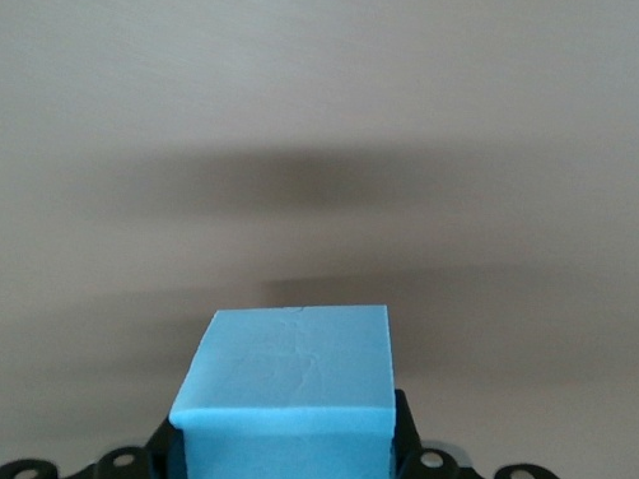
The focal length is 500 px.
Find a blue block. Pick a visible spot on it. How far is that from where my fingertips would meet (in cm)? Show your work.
Where the fingertips would meet: pixel (293, 412), depth ~ 16.4 cm
Blue block: pixel (283, 408), depth ~ 13.4 cm
Forward = object depth - fingertip depth = 13.4 - 16.4 = -3.0 cm
Right of the fingertips ~ -0.1 cm
Down from the fingertips ~ -1.3 cm
Distance = sqrt(forward**2 + right**2 + down**2) = sqrt((-3.0)**2 + (-0.1)**2 + (-1.3)**2) = 3.3 cm
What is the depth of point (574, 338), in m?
0.271
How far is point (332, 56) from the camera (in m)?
0.217
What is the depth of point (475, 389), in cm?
27.3
